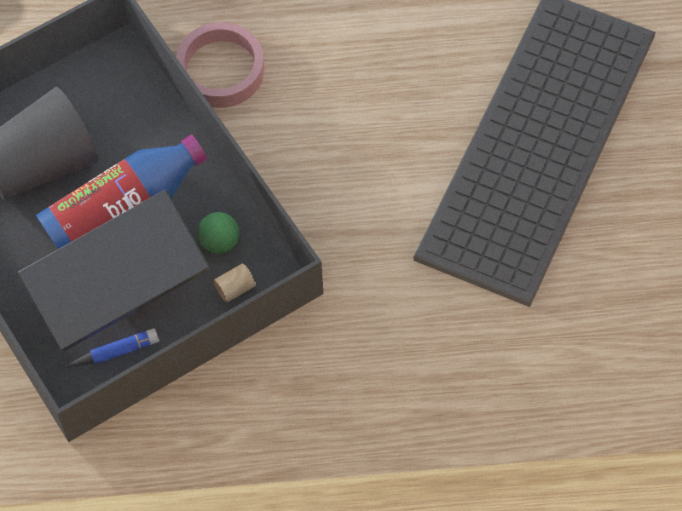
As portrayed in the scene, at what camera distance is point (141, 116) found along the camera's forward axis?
213.0 centimetres

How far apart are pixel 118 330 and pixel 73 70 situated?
0.318m

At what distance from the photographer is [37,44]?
2.117 m

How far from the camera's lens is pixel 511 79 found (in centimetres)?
212.9

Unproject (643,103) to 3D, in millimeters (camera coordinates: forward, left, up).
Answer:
(2128, -325, 164)

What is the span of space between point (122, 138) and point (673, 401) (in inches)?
25.32

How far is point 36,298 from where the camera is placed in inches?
76.16

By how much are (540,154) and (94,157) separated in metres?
0.467

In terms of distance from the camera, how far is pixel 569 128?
209.7 cm

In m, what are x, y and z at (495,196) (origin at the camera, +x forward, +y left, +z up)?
(2.062, -0.161, 0.062)

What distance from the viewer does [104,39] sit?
7.136 feet

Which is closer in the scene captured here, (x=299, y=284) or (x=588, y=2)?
(x=299, y=284)

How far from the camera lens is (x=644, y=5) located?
2185 millimetres

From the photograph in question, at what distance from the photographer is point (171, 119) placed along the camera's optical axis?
2128mm

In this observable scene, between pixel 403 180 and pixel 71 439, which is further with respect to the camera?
pixel 403 180

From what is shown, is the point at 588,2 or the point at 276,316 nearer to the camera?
the point at 276,316

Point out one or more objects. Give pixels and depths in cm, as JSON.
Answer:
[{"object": "box", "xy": [114, 270], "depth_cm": 193.5}, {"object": "keyboard", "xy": [534, 150], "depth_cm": 208.6}]

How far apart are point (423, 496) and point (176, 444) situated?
69.6 cm
